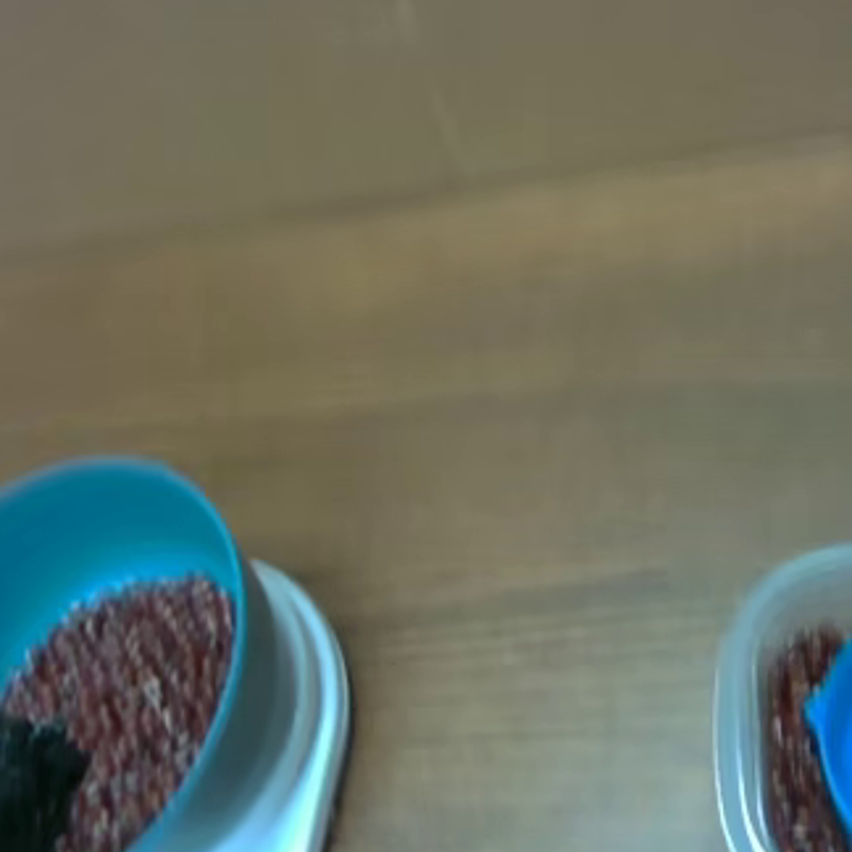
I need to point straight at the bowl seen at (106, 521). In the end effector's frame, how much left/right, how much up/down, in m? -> Left by 0.158 meters; down by 0.095 meters
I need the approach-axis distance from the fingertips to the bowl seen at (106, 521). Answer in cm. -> 23.2 centimeters
